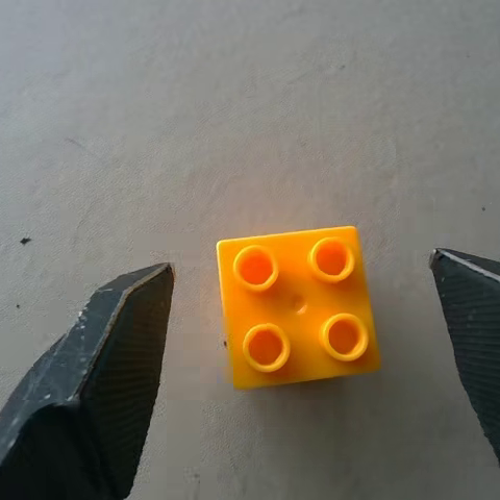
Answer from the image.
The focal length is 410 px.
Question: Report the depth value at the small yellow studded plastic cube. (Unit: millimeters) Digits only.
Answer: 92

